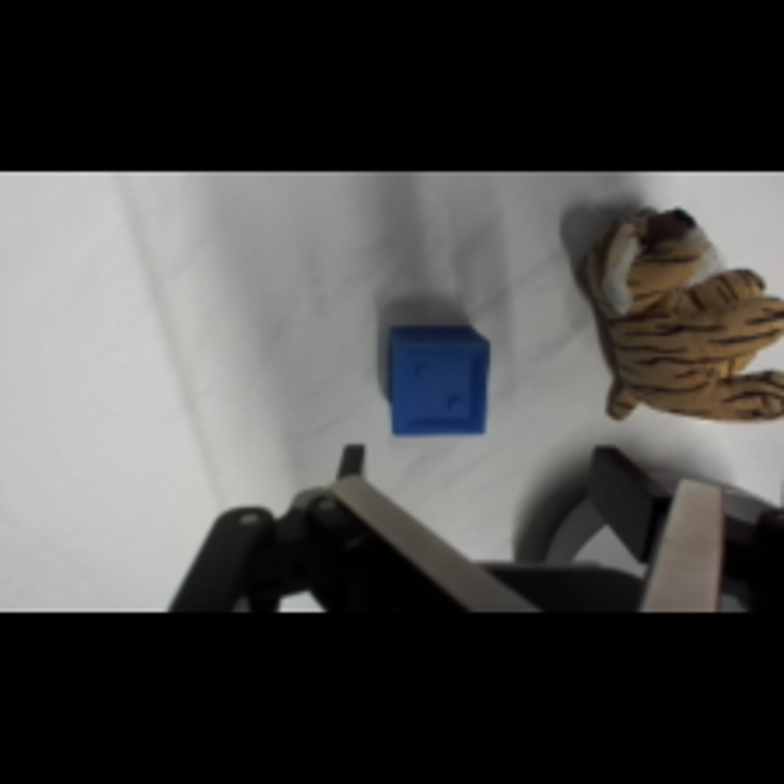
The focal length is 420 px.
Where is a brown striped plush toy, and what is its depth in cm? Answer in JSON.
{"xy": [687, 320], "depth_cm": 23.3}
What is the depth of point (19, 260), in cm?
26.3
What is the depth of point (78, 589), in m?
0.330
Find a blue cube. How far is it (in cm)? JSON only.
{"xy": [439, 379], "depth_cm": 24.6}
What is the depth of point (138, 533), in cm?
31.9
